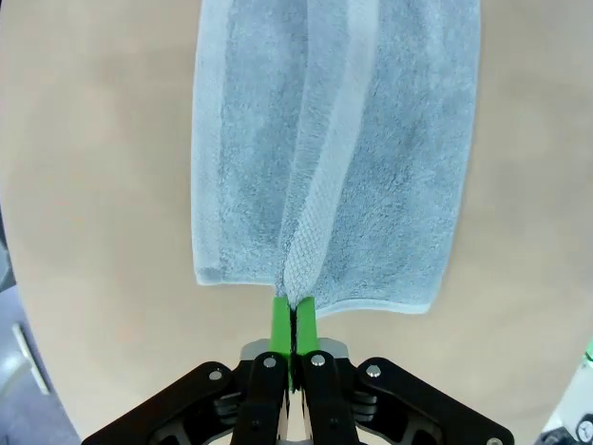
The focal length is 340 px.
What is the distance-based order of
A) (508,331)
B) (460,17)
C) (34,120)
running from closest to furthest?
(460,17)
(34,120)
(508,331)

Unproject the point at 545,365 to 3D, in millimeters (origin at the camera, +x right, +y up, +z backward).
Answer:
(253, -145, -264)

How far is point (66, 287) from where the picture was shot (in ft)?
0.830

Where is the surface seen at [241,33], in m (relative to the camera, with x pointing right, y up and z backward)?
(-0.035, 0.120, -0.195)

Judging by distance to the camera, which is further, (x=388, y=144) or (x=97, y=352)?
(x=97, y=352)

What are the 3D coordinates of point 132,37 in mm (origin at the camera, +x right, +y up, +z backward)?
(-113, 127, -195)

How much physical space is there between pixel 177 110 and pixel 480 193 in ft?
0.703

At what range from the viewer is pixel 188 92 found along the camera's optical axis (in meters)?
0.206

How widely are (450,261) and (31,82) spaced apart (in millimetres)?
357

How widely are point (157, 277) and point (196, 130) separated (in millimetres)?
113

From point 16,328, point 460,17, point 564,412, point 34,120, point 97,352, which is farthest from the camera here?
point 16,328

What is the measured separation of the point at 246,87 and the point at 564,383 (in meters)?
0.435

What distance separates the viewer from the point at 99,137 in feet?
0.708

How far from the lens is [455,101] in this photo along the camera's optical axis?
19.9cm

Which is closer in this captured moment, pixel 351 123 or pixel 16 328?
pixel 351 123

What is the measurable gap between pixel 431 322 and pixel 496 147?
0.462 feet

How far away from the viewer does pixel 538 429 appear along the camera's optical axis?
296 millimetres

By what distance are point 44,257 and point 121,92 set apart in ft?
0.531

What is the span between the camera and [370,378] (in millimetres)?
96

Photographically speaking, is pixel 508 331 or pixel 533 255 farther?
pixel 508 331

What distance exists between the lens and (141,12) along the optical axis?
19.0cm

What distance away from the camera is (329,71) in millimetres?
193

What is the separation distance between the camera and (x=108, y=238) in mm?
237
